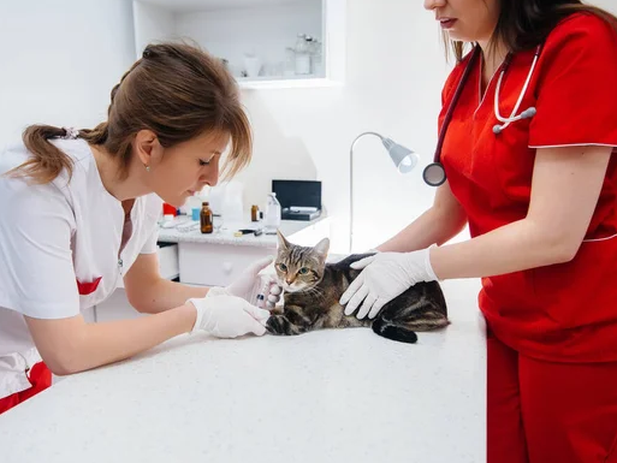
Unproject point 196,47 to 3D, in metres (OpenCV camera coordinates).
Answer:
(-0.22, -0.37, 0.95)

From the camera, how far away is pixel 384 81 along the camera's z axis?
8.05 ft

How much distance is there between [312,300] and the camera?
1.07m

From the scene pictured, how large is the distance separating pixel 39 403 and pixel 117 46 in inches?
94.0

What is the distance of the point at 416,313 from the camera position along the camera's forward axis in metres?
1.01

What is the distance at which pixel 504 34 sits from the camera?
0.97 metres

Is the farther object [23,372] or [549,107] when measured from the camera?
[23,372]

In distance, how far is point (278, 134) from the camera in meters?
2.69

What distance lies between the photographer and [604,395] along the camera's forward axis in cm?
92

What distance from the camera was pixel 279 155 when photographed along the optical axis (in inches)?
107

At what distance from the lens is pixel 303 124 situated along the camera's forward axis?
104 inches

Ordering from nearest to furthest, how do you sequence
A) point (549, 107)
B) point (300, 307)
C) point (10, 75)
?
point (549, 107)
point (300, 307)
point (10, 75)

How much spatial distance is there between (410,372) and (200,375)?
1.15ft

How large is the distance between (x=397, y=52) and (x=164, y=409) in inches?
85.4

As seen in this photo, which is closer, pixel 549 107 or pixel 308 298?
pixel 549 107

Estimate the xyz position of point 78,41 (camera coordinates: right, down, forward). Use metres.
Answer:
(-1.15, -0.95, 2.36)

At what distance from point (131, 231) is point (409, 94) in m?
1.74

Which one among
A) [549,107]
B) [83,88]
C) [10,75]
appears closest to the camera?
[549,107]

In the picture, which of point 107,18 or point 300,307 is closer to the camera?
point 300,307

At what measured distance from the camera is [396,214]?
255cm

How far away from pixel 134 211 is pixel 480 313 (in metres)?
0.84

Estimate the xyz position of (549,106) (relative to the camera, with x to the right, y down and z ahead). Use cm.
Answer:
(41, -21, 84)

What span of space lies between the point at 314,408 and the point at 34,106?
209 centimetres
